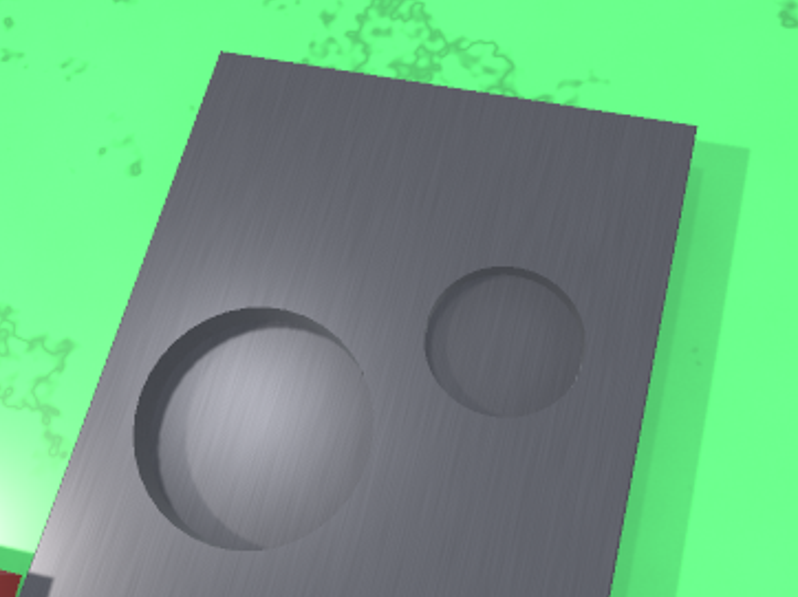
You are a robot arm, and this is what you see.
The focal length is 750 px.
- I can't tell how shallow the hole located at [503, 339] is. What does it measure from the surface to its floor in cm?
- 0.5 cm
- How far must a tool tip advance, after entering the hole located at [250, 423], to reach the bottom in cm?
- 0.9 cm
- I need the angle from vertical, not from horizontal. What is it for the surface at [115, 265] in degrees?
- 90°
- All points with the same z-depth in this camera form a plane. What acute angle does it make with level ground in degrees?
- 20°
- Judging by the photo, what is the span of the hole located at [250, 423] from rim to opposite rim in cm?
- 5.0 cm
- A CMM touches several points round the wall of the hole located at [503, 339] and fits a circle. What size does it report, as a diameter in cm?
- 3.1 cm
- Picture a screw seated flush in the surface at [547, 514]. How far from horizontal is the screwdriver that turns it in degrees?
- 90°
